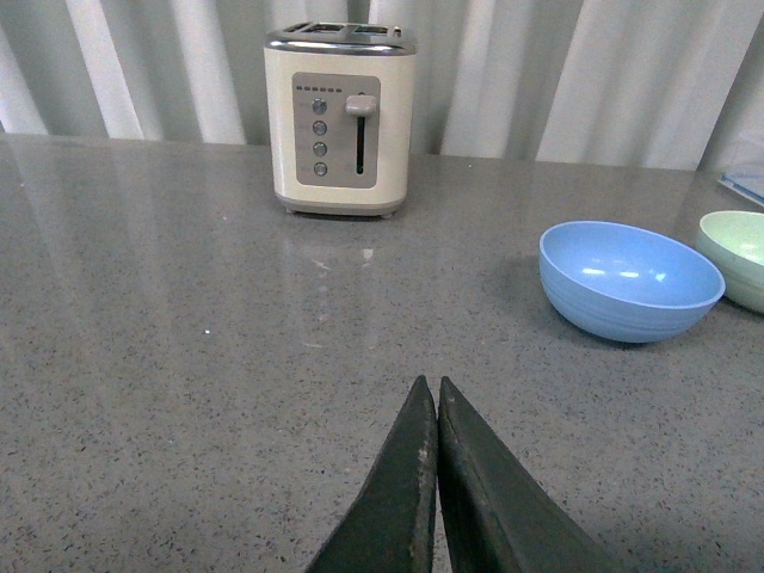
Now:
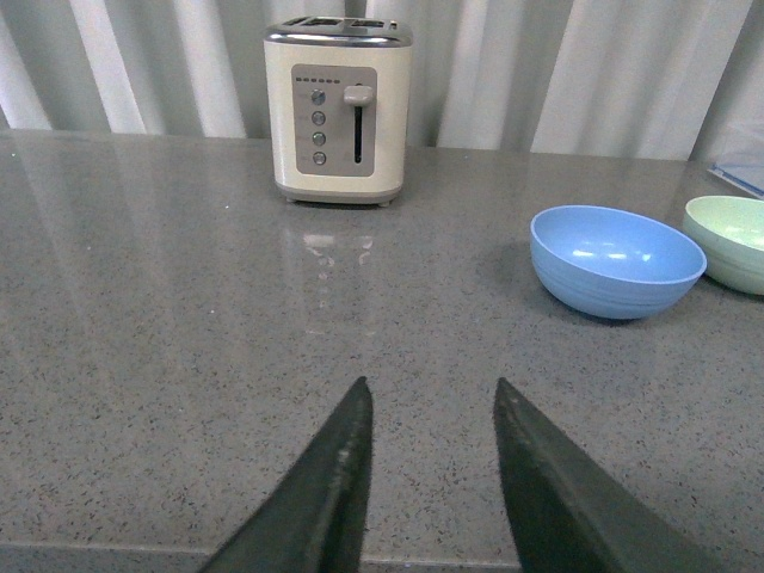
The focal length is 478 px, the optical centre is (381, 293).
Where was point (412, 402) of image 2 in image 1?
hidden
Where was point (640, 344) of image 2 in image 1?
[654, 369]
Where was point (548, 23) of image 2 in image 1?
[555, 30]
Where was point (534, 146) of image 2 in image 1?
[539, 155]
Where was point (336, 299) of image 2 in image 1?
[336, 318]
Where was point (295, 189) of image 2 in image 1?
[295, 200]
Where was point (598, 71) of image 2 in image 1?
[606, 78]
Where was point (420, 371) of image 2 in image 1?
hidden
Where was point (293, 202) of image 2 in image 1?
[292, 213]
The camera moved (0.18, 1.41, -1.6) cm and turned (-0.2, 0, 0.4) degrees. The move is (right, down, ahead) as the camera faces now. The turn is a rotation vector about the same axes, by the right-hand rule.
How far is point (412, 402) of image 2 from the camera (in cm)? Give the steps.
Same point in image 1: hidden, so can't triangulate
Depth by eye ≈ 30.0 cm
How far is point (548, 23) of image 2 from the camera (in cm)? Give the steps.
Same point in image 1: (555, 30)
Lens distortion: small
With the camera's turn undone = (555, 30) rotated by (0.2, 0, -0.4) degrees = (553, 27)
Shift in x = 553 − 548 = 5 px, too small to triangulate
Depth by eye ≈ 69.8 cm
